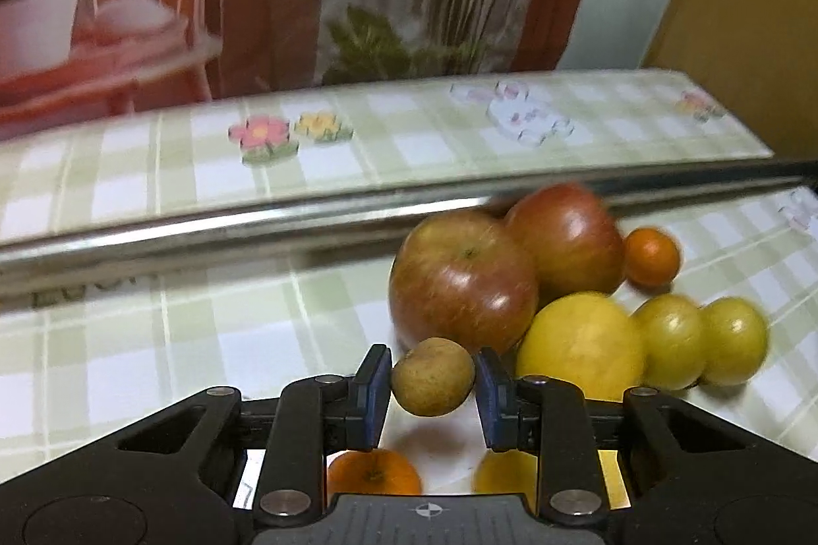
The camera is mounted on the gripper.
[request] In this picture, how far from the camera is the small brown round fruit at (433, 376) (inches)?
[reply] 5.4 inches.
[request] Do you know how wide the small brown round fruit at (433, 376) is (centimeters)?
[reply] 2.6 centimeters.
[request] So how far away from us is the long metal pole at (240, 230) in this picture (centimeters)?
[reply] 21.9 centimeters.
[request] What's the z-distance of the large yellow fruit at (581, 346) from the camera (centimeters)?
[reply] 17.9 centimeters.
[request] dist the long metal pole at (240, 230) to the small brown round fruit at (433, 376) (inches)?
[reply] 5.0 inches.
